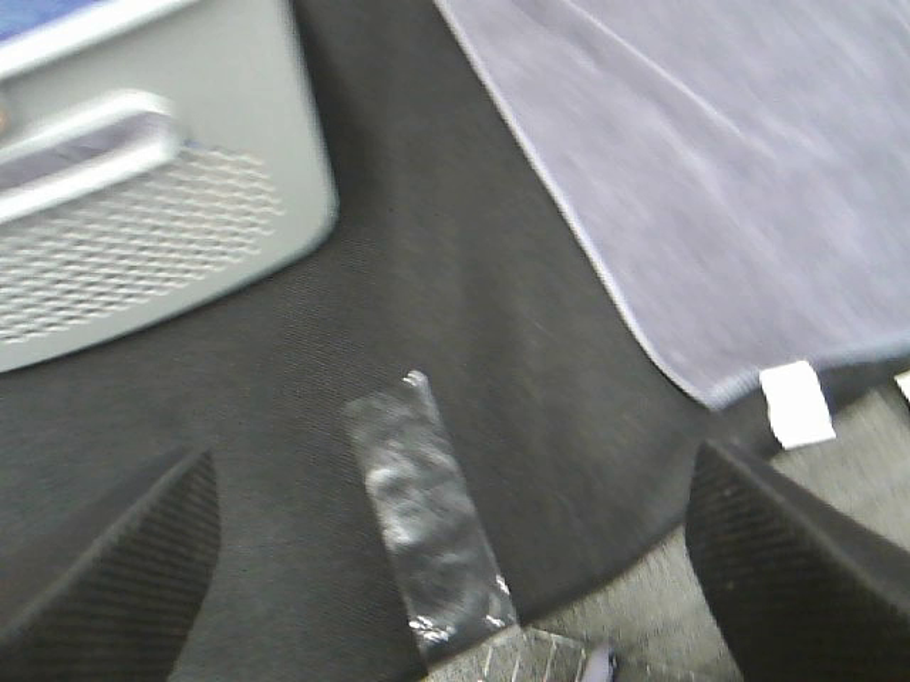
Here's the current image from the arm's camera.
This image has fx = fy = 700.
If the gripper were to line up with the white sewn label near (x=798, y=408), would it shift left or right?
Right

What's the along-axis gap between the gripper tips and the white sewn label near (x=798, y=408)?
20.6 cm

